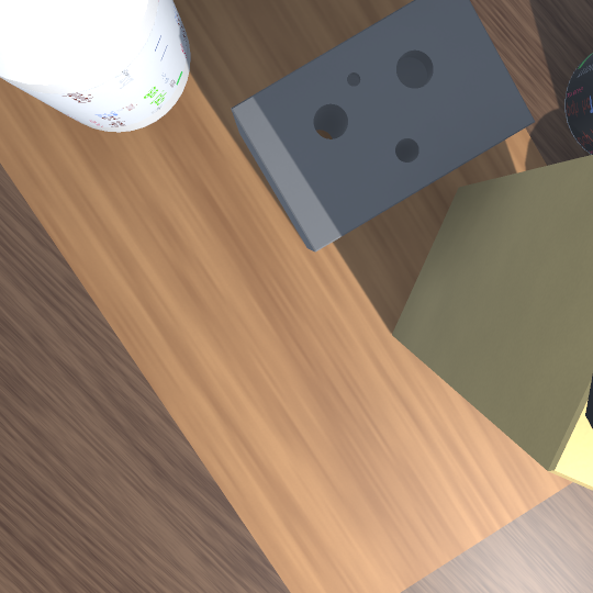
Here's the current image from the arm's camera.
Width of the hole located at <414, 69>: 13 millimeters
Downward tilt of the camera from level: 85 degrees
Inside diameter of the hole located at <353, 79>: 5 millimeters
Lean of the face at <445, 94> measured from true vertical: 90 degrees
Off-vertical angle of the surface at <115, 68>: 0 degrees
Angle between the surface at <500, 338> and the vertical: 0 degrees
